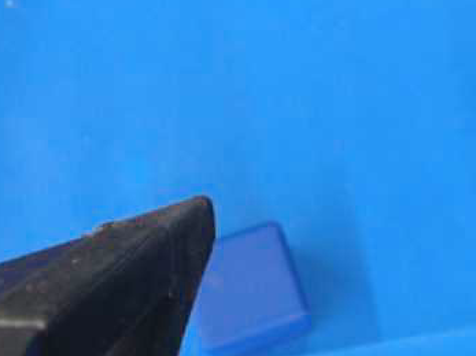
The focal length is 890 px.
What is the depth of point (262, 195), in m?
0.381
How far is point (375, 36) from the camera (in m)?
0.407
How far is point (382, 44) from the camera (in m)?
0.406
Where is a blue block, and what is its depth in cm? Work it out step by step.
Pixel: (250, 299)
Edge pixels: (226, 237), (262, 347)
Size in pixels = √((262 − 226)² + (347 − 237)²) = 116 px
Physical size ≈ 4.5 cm
Depth = focal length × physical size ÷ size in pixels = 890 × 4.5 ÷ 116 = 34.5 cm
